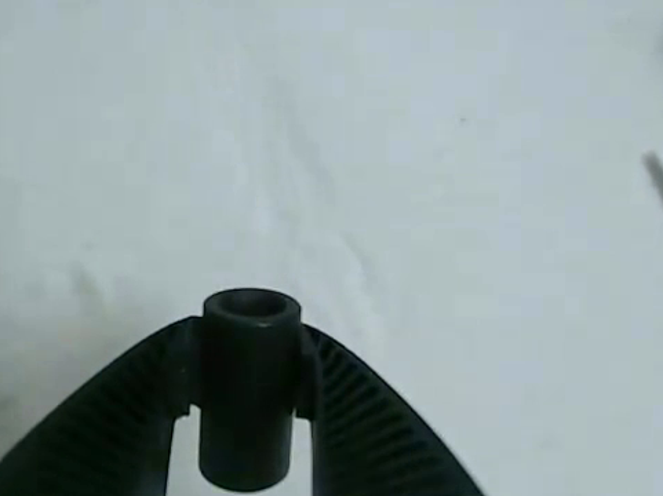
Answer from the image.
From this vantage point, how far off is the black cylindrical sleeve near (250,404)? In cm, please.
12.2 cm
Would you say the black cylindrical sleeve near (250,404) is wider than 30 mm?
no
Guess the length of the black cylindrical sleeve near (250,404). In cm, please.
4.1 cm
